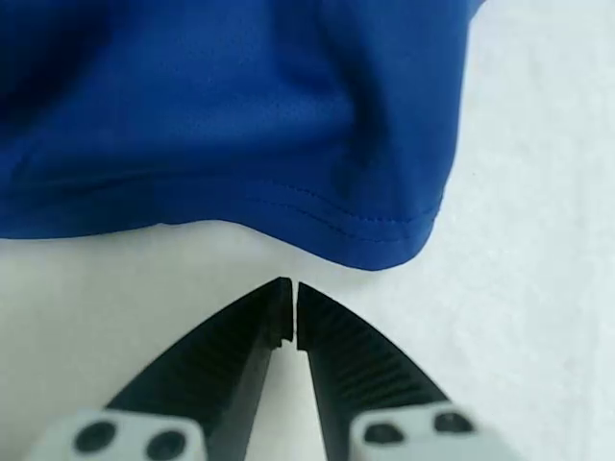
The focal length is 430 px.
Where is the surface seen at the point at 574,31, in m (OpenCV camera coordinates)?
(0.088, -0.068, 0.148)

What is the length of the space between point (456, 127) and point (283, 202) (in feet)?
0.203

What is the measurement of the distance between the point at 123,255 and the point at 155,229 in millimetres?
13

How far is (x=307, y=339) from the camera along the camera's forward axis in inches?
4.51

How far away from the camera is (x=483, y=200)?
0.141 m

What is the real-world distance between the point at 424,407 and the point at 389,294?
0.058m

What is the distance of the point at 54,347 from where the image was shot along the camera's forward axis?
0.135 metres

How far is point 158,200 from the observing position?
13.5 cm

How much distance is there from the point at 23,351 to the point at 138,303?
3.8cm

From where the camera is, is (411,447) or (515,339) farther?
(515,339)

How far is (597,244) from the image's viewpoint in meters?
0.140

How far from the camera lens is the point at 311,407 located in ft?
0.439

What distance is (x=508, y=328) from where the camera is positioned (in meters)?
0.137

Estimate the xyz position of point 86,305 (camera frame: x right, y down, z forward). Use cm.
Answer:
(-7.2, 2.4, 13.6)

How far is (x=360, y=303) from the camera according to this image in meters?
0.137

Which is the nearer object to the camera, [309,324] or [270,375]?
[309,324]

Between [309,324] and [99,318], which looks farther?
[99,318]
